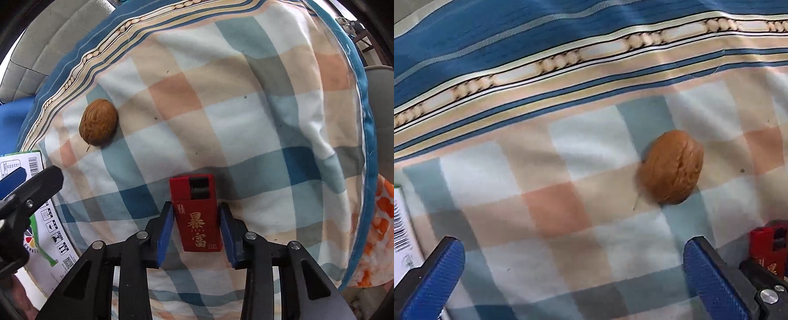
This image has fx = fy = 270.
How far away from the viewer does the brown walnut seen at (671, 167) sit? Tell me briefly.
Answer:
13.7 cm from the camera.
Quick one: depth of the checked cloth seen at (571, 213)? Tell me briefly.
Answer:
Somewhere near 14.2 cm.
Where along the depth axis is point (410, 58), counting from the camera? Tell me briefly.
Answer:
It's about 13.4 cm away.
From the camera, how far is point (447, 133)? Tell me briefly.
Answer:
It's about 13.9 cm away.
Give me the range from the camera to point (536, 168). Tell me briefly.
Answer:
Close to 14.1 cm.
Let me know the depth of point (404, 188). Tell me briefly.
Answer:
14.1 cm or so.
So how far away from us is point (630, 279) in this picture? Tell me briefly.
Answer:
It's about 14.5 cm away.
What is the depth value of point (742, 125)? Tell me briefly.
Answer:
About 14.0 cm from the camera.
